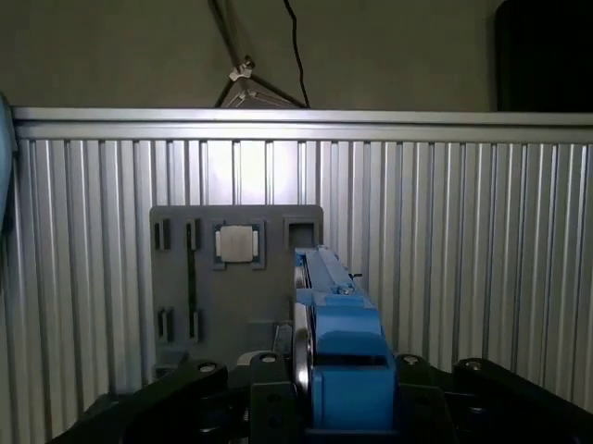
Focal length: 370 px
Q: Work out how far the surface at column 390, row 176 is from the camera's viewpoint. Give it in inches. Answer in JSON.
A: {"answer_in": 17.7}
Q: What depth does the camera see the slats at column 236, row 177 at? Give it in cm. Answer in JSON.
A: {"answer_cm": 44.1}
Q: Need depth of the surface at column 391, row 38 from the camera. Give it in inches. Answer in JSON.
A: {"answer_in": 47.4}
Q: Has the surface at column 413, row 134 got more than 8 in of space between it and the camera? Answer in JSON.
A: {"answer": true}
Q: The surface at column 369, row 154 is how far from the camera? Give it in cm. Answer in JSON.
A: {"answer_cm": 45.0}
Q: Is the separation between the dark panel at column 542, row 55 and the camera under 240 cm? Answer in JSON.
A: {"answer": true}
